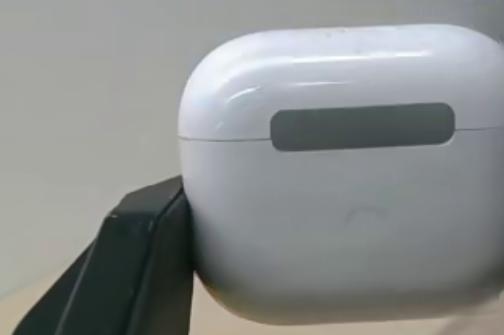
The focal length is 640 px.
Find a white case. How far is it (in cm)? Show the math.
Pixel: (359, 158)
Edges: (352, 29), (363, 319)
Size in the image = √((363 - 352)² + (319 - 29)²) = 290 px
Actual size ≈ 4.0 cm
Depth = focal length × actual size / size in the image = 640 × 4.0 / 290 = 8.8 cm
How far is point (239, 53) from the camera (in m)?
0.086
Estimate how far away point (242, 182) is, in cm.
8.4
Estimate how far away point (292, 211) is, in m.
0.085
